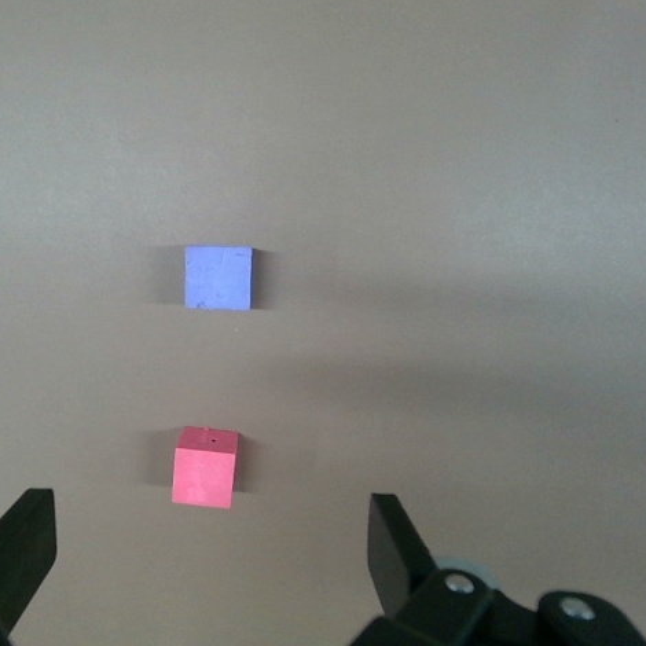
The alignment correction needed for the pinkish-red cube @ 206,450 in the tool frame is 0.030 meters left and 0.097 meters down.
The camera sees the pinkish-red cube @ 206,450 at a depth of 0.529 meters.
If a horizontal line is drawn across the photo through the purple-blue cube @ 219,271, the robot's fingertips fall below it.
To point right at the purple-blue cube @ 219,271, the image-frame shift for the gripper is up.
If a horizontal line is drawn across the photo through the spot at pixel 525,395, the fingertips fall below it.
